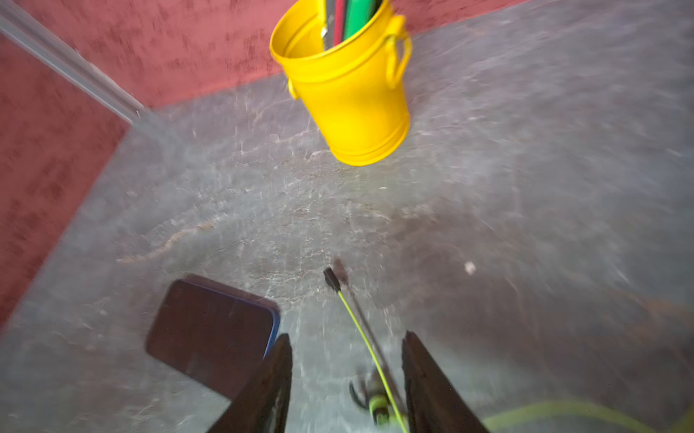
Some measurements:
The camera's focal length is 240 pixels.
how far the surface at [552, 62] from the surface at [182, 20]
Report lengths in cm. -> approx. 48.8 centimetres
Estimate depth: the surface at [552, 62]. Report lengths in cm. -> approx. 22.4 centimetres
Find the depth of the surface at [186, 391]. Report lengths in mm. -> approx. 222 millimetres
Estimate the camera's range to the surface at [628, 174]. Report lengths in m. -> approx. 0.167 metres
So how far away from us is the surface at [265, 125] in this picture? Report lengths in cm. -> approx. 35.2 centimetres
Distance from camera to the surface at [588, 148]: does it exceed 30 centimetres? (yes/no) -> no
